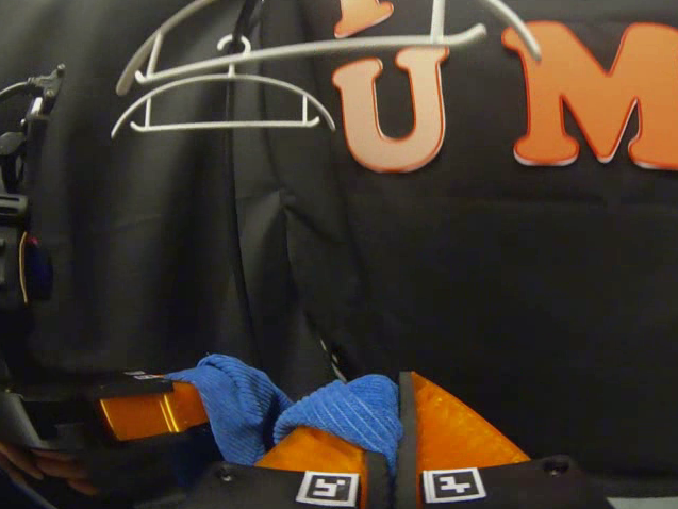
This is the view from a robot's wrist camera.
The spot at [645, 206] and the spot at [216, 217] differ in depth, and the closer of them is the spot at [645, 206].
The z-distance from the camera to the spot at [373, 327] is 83.4 cm.
The depth of the spot at [350, 176] is 75.0 cm.
The direct distance between the spot at [645, 206] and the spot at [216, 217] works out to 95.0 cm.
